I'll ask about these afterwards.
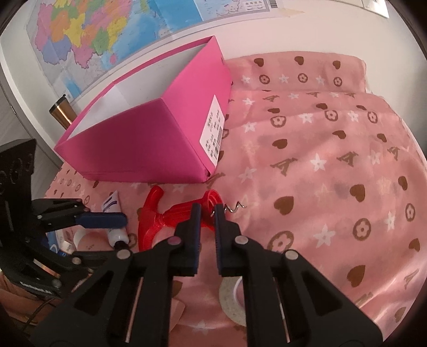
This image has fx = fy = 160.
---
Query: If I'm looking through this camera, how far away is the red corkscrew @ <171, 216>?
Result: approximately 5.5 inches
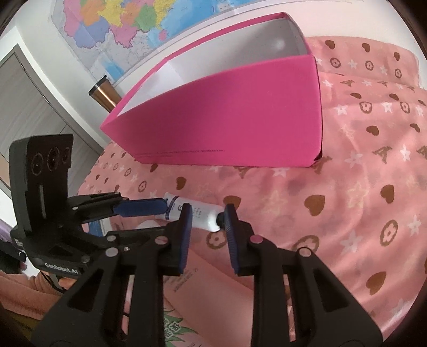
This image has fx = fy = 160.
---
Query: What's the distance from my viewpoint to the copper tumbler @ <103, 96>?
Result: approximately 16.4 inches
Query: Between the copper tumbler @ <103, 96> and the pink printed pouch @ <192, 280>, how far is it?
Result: approximately 21.5 inches
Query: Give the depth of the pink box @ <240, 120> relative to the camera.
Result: approximately 4.6 inches
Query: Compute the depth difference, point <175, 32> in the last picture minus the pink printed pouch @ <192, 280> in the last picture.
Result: approximately 7.6 inches
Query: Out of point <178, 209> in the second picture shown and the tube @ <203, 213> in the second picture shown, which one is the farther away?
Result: point <178, 209> in the second picture shown
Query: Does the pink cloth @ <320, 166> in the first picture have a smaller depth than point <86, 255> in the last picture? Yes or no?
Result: no
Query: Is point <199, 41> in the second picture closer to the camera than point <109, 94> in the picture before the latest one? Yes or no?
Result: yes
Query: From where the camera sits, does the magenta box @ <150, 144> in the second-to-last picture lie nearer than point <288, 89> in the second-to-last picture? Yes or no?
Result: yes
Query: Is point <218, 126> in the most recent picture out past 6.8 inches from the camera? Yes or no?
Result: no
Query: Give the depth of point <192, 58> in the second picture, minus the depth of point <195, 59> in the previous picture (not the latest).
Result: 6.5 inches
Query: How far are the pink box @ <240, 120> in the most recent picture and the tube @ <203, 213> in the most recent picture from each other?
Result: approximately 3.2 inches
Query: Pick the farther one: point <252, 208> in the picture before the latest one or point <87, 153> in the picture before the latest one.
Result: point <87, 153> in the picture before the latest one
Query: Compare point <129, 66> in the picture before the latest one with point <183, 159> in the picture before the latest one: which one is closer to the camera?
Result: point <183, 159> in the picture before the latest one
